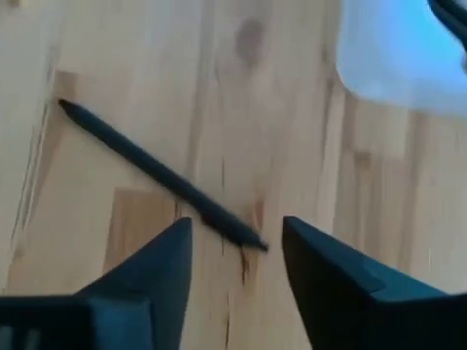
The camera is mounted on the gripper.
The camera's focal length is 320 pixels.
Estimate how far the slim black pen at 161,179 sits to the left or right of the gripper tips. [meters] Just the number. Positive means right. -0.039
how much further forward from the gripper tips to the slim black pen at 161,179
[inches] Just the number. 2.9
